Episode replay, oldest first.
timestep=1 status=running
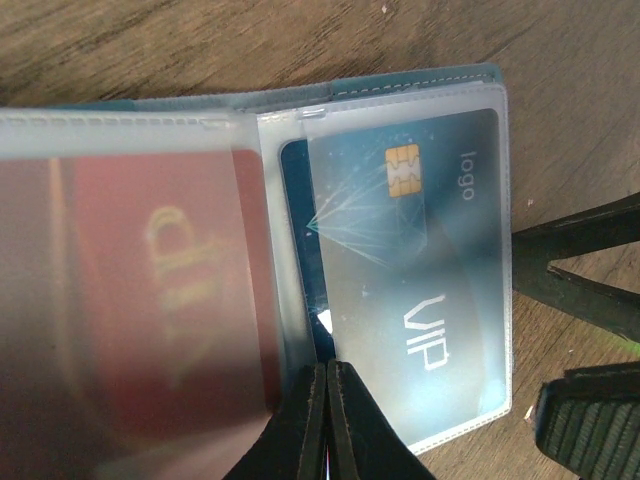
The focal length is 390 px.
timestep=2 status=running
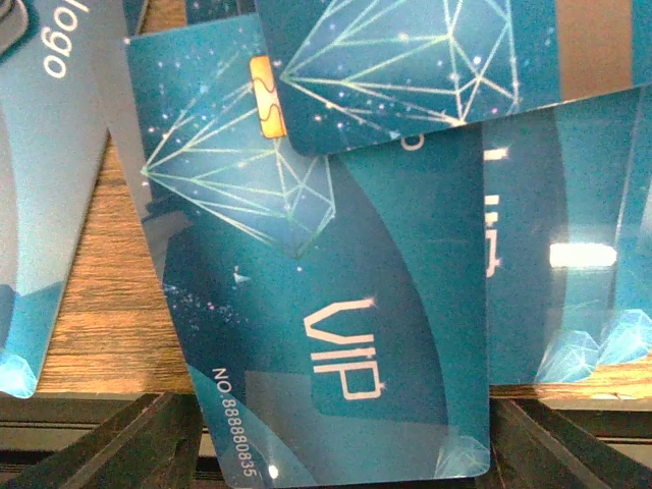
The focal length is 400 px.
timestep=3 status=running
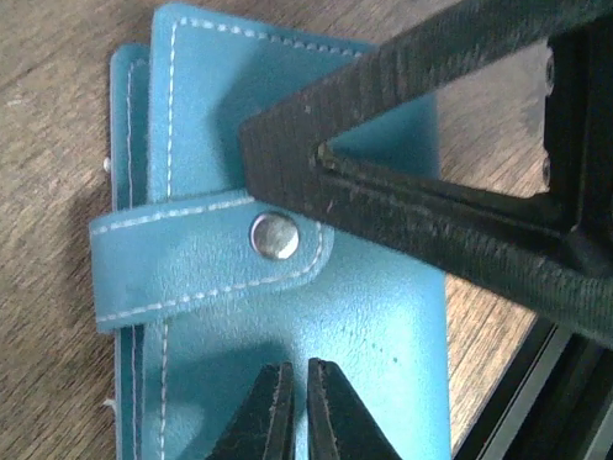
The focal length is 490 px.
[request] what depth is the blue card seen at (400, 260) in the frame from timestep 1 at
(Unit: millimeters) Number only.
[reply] 93
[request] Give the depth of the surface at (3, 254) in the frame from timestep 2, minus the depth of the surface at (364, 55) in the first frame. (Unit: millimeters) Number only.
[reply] -26
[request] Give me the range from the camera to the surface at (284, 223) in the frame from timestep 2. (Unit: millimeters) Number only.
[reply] 63
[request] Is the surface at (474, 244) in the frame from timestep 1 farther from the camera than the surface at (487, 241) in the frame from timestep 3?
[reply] yep
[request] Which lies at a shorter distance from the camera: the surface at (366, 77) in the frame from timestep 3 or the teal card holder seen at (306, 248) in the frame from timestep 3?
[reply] surface at (366, 77) in the frame from timestep 3
